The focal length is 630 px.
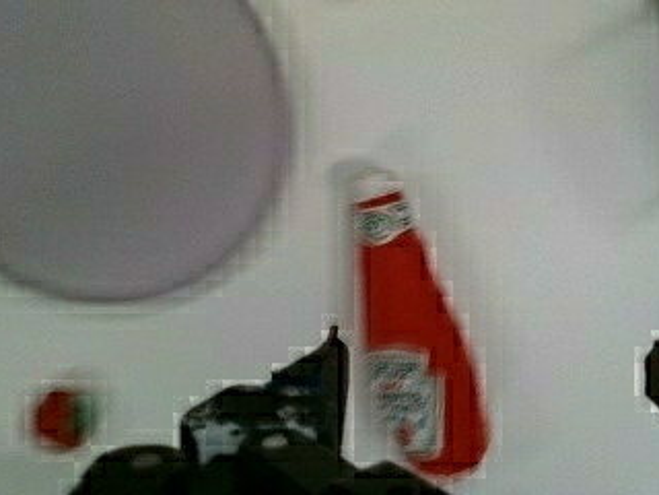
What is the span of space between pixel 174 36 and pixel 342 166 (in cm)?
13.4

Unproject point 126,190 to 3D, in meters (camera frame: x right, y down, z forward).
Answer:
(-0.132, -0.037, 0.426)

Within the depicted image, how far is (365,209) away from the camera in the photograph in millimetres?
402

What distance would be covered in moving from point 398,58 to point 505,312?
180 millimetres

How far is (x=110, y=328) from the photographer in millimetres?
456

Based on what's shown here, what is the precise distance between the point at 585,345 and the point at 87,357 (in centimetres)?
33.8

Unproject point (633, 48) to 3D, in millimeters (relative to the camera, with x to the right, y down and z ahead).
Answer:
(192, -126, 390)

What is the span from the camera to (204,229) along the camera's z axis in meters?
0.430

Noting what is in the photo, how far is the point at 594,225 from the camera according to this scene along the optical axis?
15.55 inches

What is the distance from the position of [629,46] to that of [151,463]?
398 millimetres

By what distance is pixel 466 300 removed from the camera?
410mm

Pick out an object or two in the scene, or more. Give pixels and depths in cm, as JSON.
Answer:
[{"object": "ketchup", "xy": [410, 349], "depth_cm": 38.9}]

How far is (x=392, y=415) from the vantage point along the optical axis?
1.277ft

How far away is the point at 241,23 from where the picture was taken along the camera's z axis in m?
0.412

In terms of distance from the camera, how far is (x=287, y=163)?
42.2 centimetres
